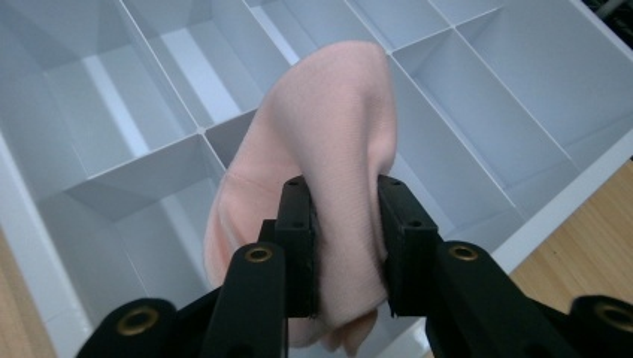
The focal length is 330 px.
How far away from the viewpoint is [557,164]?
197 millimetres

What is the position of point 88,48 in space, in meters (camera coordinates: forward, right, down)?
(0.201, -0.142, -0.083)

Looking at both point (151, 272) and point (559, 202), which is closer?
point (559, 202)

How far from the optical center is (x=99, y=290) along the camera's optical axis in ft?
0.35

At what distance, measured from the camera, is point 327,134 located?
0.275 ft

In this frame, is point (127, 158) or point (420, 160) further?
point (420, 160)

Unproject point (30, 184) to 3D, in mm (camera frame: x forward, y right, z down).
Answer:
(102, -91, 1)

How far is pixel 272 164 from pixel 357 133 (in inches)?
1.34

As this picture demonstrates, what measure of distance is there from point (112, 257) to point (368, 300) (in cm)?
11.9

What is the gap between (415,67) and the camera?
0.23 metres

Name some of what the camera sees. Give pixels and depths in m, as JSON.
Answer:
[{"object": "soft pink cloth", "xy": [329, 140], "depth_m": 0.084}, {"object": "white divided tray", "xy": [45, 291], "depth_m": 0.089}]

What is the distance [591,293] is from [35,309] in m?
0.33

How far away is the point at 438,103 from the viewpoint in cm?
24.8

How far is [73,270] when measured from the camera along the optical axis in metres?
0.10

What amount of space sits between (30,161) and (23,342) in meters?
0.10

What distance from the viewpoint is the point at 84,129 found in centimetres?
18.9

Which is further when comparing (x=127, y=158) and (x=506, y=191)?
(x=506, y=191)

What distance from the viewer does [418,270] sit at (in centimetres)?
7.3
